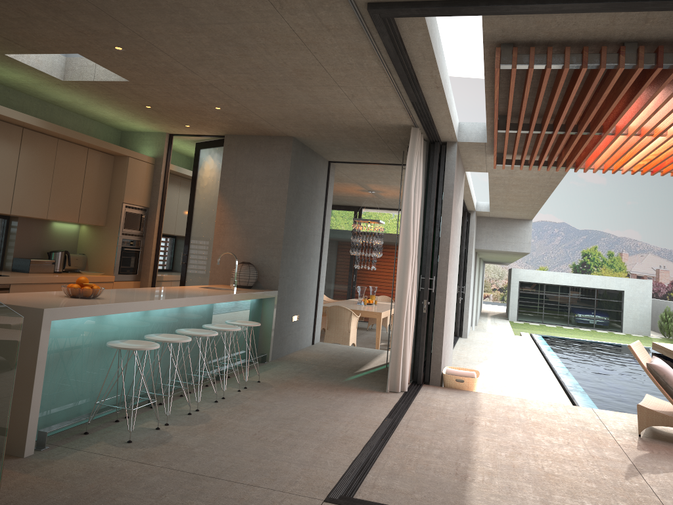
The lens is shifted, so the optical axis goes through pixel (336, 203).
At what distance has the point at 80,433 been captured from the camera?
4.07m

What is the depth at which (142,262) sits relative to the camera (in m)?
8.13

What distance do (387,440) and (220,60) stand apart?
3379 millimetres

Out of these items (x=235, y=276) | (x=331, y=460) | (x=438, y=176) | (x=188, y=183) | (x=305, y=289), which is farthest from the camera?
(x=188, y=183)

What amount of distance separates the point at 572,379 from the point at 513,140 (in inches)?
211

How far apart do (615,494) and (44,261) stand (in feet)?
20.4

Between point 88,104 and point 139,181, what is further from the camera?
point 139,181

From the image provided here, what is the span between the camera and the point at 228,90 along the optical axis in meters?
5.81

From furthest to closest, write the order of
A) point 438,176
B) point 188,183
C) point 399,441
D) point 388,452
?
1. point 188,183
2. point 438,176
3. point 399,441
4. point 388,452

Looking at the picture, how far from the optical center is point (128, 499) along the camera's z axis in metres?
3.10

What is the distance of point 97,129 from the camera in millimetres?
7979

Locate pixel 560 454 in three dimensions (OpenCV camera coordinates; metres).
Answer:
(1.80, 2.01, 4.65)

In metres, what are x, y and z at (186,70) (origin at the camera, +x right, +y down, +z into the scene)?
(-1.36, -1.21, 5.27)

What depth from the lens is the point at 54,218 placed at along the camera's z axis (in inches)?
267

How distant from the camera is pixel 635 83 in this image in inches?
170

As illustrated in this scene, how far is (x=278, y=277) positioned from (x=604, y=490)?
459 cm

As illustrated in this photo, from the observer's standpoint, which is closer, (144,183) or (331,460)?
(331,460)

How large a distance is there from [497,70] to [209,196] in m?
5.35

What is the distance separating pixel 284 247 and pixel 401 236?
6.23ft

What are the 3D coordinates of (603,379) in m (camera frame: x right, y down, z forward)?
(4.80, 3.15, 10.44)

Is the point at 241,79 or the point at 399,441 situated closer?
the point at 399,441

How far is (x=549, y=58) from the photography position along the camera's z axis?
3881mm

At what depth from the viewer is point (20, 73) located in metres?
5.89
